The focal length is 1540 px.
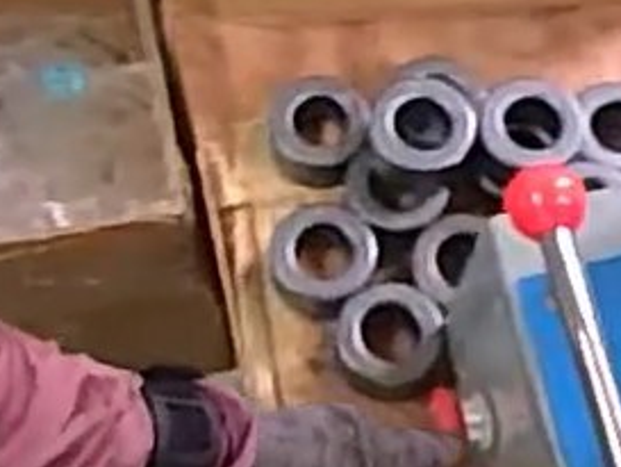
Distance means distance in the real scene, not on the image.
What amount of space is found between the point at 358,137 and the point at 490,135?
79 mm

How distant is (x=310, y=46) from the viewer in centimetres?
99.7

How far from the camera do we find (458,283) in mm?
887

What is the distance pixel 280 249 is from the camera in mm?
882

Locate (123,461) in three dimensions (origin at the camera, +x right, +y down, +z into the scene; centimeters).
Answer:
(-7.1, 8.6, 58.3)

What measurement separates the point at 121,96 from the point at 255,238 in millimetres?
329

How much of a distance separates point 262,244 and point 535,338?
0.259m

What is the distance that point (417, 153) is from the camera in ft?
2.944

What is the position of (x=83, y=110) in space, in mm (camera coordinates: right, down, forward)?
(-185, -100, 1244)

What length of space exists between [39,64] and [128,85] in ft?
0.257

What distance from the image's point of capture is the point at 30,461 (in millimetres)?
547

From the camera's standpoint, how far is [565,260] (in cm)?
59.7

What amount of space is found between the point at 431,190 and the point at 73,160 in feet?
1.307

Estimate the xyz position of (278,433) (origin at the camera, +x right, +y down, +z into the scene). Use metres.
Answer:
(-0.013, 0.084, 0.648)

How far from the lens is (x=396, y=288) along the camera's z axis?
890 millimetres

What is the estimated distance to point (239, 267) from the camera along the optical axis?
942mm

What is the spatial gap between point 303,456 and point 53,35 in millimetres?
697

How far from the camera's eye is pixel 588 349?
58.6cm
